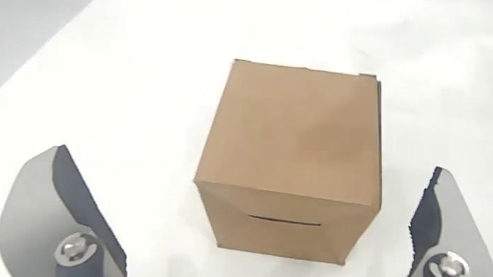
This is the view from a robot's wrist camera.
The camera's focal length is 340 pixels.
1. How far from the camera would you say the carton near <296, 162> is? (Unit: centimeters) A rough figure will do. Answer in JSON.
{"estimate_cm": 15}
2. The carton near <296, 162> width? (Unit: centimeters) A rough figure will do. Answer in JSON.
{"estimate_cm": 8}
